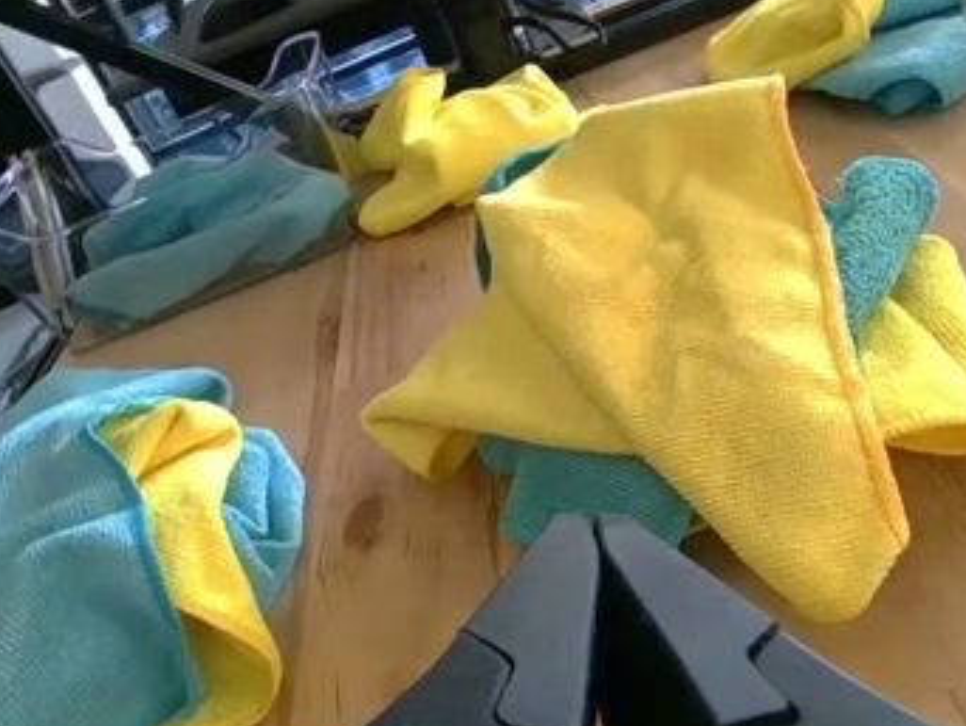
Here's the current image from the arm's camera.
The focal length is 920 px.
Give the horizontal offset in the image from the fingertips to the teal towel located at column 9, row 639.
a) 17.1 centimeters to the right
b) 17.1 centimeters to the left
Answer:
b)
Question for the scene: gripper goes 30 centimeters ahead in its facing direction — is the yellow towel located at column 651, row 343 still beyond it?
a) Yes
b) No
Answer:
b)
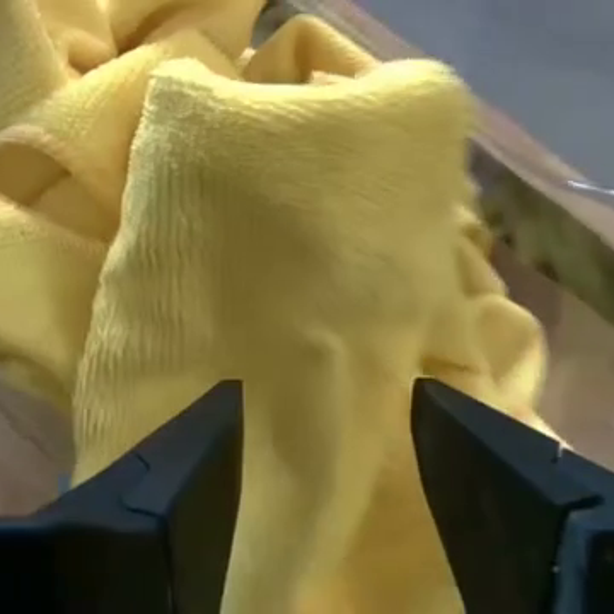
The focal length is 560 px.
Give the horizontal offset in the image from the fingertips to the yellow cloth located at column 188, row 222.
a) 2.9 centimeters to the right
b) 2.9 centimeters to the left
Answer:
b)
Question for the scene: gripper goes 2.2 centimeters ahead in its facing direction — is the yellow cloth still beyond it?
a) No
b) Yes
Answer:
a)
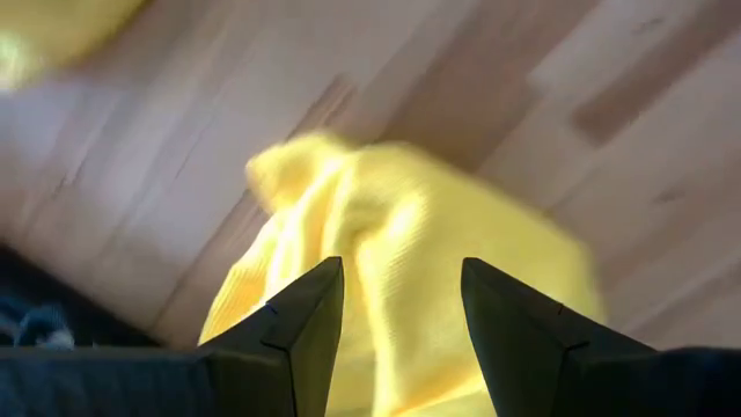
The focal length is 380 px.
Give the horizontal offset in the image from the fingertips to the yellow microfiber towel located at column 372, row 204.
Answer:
1.1 centimeters to the left
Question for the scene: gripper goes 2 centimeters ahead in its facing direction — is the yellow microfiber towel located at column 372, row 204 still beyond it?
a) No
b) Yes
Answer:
b)
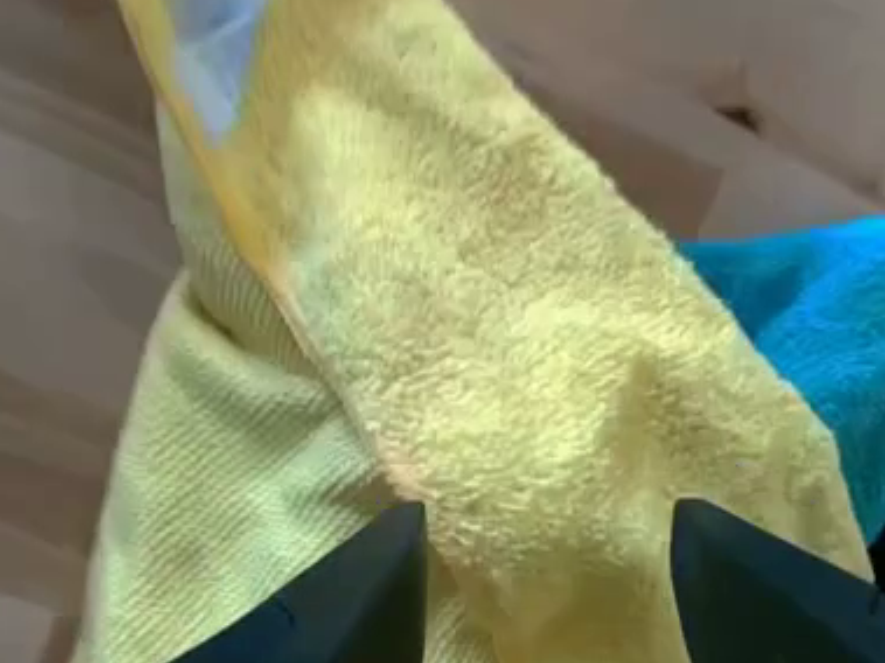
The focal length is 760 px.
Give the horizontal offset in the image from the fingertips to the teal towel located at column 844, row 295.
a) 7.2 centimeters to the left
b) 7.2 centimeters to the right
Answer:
b)
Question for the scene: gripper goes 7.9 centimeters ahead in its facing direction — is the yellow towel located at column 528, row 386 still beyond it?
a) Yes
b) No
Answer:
b)
